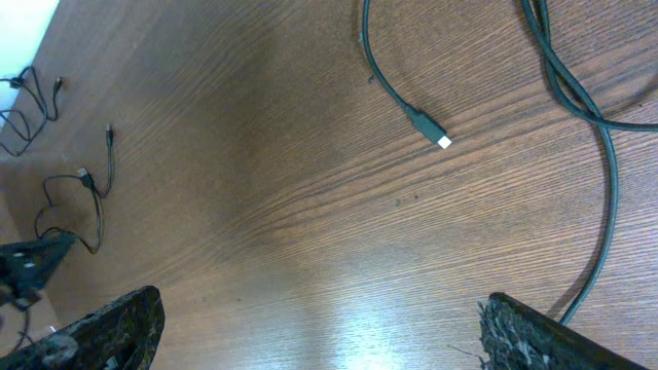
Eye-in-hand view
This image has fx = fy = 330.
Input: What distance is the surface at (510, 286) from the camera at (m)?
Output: Roughly 0.234 m.
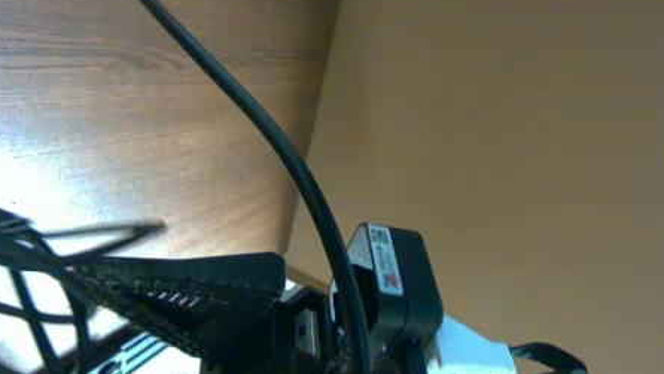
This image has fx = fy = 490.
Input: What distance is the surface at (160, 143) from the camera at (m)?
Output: Roughly 0.552 m.
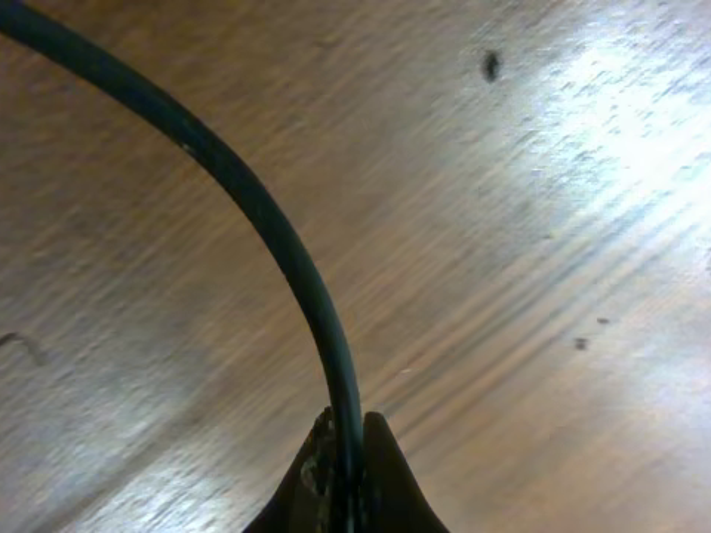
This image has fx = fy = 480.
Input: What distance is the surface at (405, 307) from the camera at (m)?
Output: Roughly 0.124 m.
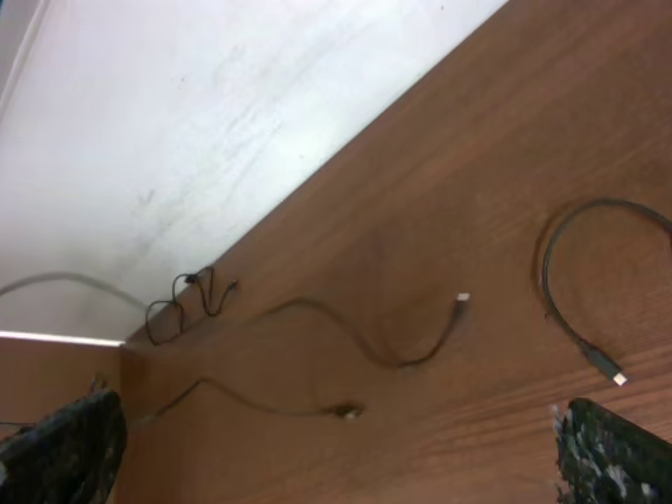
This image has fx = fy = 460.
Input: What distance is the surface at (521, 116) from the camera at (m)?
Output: Roughly 0.445 m.
